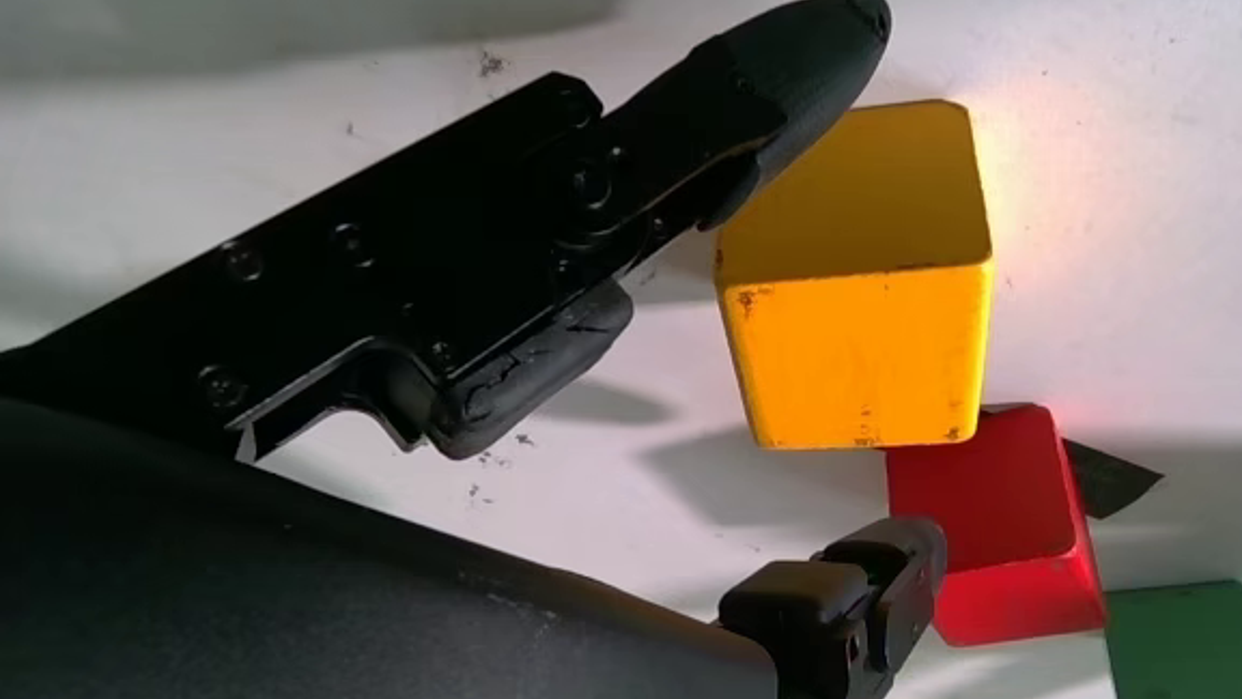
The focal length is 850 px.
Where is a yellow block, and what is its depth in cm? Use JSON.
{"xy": [853, 267], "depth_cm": 14.1}
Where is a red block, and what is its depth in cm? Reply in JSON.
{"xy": [997, 491], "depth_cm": 21.9}
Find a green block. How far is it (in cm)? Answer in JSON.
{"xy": [1189, 665], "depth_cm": 28.4}
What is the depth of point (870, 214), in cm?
14.6
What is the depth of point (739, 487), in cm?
27.6
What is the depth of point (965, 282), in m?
0.138
